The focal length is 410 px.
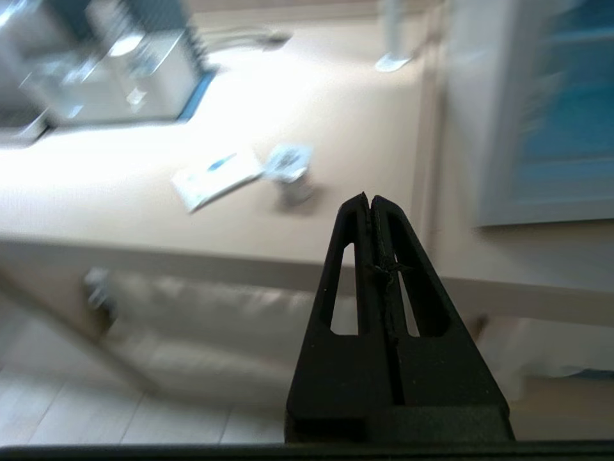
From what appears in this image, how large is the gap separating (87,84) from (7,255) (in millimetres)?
333

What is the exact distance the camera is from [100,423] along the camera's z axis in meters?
1.454

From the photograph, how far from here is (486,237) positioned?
50.7 cm

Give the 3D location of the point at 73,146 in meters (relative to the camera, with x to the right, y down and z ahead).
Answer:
(-0.449, -0.161, 0.827)

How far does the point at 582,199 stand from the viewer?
451 millimetres

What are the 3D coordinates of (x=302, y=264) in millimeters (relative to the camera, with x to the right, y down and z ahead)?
(-6, 44, 544)

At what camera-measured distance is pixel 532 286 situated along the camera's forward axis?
46.1 cm

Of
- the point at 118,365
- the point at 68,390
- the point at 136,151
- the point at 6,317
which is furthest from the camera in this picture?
the point at 68,390

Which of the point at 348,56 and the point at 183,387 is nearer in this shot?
the point at 348,56

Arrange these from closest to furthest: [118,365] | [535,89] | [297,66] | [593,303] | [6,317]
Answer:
[535,89] → [593,303] → [297,66] → [6,317] → [118,365]

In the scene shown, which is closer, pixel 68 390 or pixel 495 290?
pixel 495 290

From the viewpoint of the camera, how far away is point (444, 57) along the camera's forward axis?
740mm

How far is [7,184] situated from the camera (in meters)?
0.787

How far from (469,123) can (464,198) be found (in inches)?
4.27

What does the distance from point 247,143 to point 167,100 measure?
187mm

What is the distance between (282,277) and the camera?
0.582m

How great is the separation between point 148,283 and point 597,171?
92.8cm

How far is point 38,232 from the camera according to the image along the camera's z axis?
2.235 feet

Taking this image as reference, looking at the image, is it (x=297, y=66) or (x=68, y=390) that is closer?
(x=297, y=66)

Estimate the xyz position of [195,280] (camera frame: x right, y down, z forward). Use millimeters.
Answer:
(-172, 78, 655)

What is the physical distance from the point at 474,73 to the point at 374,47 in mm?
465

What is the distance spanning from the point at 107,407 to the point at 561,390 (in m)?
1.413

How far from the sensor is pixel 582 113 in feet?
1.757
